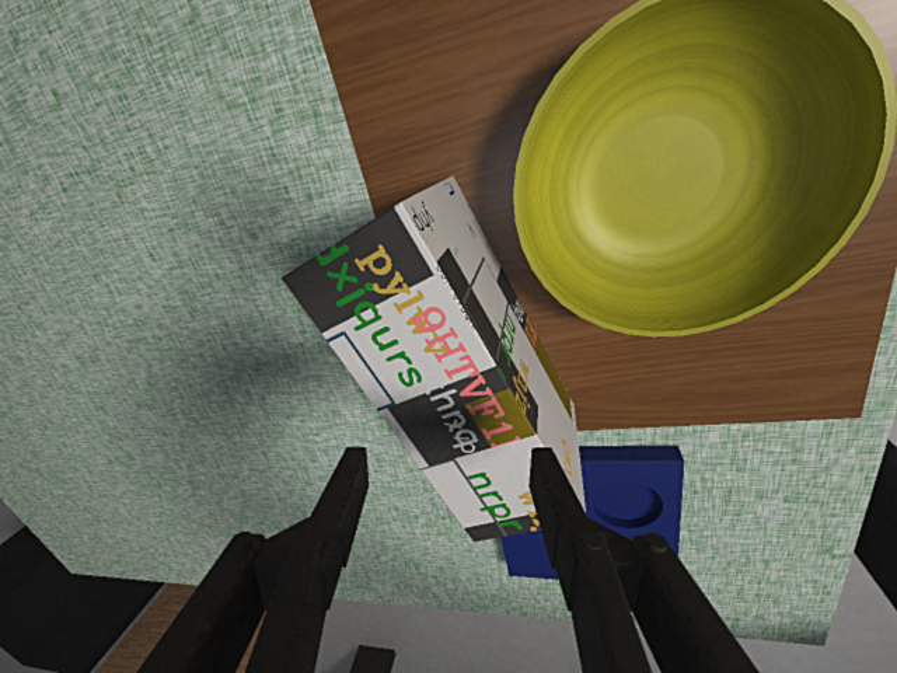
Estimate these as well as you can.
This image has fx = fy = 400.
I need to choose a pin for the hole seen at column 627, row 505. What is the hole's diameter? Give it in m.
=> 0.05
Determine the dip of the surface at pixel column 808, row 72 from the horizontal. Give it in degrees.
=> 52
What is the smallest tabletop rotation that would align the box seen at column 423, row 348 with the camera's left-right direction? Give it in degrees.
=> 59
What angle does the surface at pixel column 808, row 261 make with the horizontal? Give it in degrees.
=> 75
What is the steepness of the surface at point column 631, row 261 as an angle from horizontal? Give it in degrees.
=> 31
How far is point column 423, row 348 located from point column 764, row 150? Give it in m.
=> 0.18
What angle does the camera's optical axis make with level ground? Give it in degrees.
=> 60
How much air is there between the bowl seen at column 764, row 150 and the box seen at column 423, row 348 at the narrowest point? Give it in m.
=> 0.02
